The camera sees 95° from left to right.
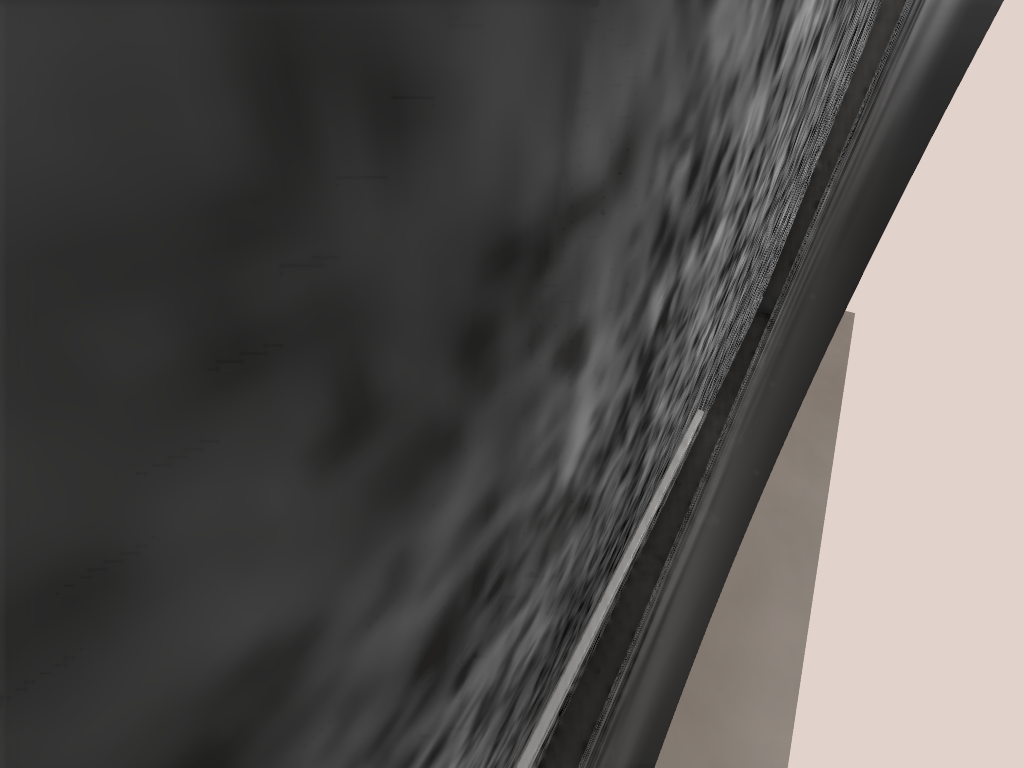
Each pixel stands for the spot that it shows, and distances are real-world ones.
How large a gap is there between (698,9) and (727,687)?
114.5 cm

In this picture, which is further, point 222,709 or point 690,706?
point 690,706

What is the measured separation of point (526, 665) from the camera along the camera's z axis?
34.4cm

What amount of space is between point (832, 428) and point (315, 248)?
1840 millimetres

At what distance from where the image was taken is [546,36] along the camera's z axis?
0.094 metres

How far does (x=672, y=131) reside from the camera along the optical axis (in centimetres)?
18.2

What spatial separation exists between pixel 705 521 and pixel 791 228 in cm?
224.9

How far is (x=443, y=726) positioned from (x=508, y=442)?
15.3 cm

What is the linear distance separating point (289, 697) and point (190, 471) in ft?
0.226

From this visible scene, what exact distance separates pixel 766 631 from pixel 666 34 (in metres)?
1.219

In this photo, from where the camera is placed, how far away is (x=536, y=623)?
0.317 m

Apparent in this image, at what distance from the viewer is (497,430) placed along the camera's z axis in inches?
5.68

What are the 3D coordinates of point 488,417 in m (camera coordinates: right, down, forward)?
(-0.007, 0.010, 0.135)

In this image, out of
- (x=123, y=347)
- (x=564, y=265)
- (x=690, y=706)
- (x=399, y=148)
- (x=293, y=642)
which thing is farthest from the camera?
(x=690, y=706)

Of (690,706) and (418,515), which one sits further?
(690,706)

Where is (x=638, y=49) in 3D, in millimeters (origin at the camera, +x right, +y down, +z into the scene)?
(36, -94, 131)

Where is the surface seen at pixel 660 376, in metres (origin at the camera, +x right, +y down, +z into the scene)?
(0.123, -0.006, 0.385)

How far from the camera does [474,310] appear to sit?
0.108 meters

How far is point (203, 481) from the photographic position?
0.065 m

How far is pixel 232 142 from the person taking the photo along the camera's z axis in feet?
0.173

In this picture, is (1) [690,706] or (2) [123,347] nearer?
(2) [123,347]

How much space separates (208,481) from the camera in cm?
6.6

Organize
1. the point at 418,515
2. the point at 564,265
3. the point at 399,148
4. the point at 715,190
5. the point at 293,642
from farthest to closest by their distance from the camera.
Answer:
the point at 715,190, the point at 564,265, the point at 418,515, the point at 293,642, the point at 399,148
